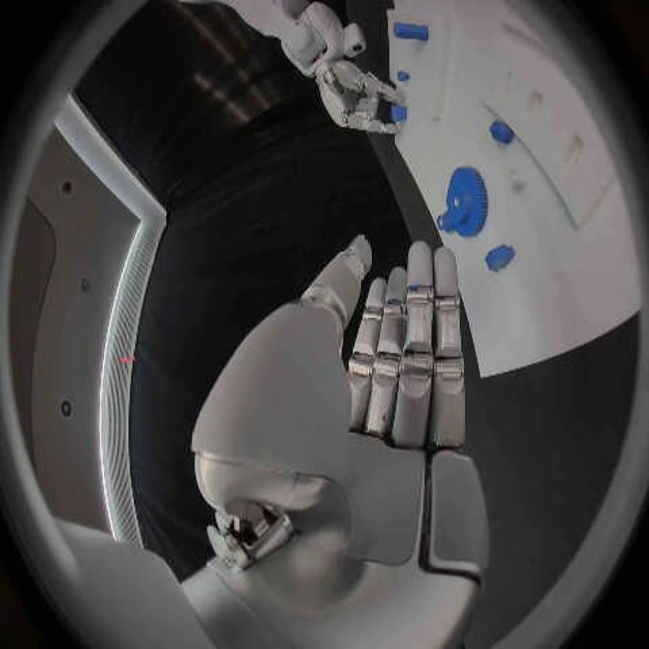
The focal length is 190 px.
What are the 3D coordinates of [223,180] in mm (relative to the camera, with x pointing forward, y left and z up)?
(1134, 810, 890)

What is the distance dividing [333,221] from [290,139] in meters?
0.86

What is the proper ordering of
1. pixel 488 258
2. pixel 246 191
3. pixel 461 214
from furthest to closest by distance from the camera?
pixel 246 191 > pixel 461 214 > pixel 488 258

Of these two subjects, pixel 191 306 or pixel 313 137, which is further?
pixel 313 137

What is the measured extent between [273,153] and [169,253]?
38.30 inches

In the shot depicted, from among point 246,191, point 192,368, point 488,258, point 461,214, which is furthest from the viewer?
point 246,191

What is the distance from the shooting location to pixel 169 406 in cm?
66.9

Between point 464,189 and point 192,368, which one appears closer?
point 464,189

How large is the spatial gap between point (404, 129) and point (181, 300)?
1158 mm

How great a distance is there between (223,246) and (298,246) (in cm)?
46.8

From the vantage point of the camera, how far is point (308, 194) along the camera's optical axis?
35.09 inches

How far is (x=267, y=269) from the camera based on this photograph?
804mm

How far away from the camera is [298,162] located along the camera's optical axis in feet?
3.28

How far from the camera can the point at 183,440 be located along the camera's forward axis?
61.9 cm

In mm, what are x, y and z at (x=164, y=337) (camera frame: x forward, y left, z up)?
(793, 921, -62)

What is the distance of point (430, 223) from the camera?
0.26m

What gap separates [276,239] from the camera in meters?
0.84

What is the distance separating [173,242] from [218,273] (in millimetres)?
691

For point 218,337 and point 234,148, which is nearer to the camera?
point 218,337

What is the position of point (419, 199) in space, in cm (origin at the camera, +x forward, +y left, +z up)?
(27.7, -16.3, 17.7)

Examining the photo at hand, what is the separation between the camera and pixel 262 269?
2.650 feet

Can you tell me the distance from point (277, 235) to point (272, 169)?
0.52 m

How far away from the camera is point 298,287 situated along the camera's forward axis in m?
0.75
